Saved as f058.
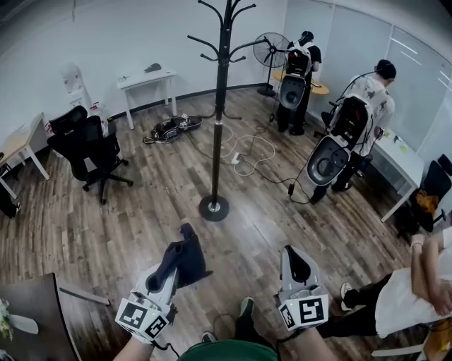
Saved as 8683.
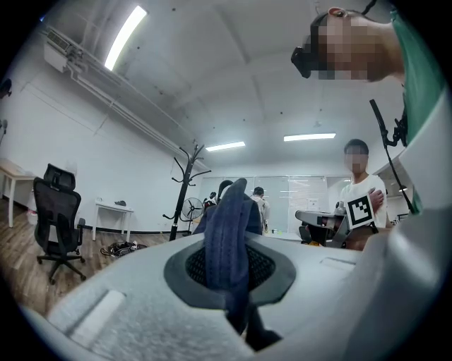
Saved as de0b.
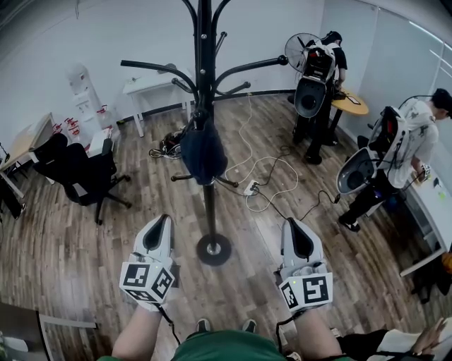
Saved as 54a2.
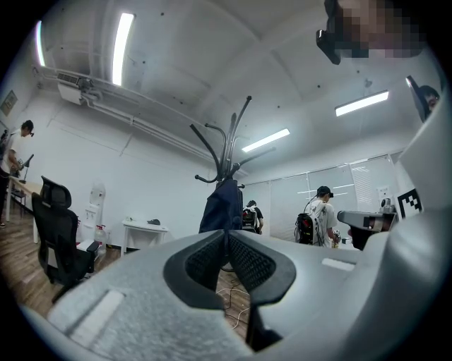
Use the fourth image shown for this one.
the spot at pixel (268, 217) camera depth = 9 ft
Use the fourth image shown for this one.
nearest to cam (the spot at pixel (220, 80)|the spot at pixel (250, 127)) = the spot at pixel (220, 80)
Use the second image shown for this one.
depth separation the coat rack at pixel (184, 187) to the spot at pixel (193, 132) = 10 ft
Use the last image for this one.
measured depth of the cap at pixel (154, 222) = 7 ft
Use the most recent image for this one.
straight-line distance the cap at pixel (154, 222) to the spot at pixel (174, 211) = 2 ft
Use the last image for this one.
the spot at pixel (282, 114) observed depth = 8 ft
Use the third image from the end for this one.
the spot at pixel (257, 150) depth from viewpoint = 13 ft
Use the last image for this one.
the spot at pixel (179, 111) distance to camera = 9 ft
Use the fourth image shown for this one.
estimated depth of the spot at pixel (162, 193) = 8 ft
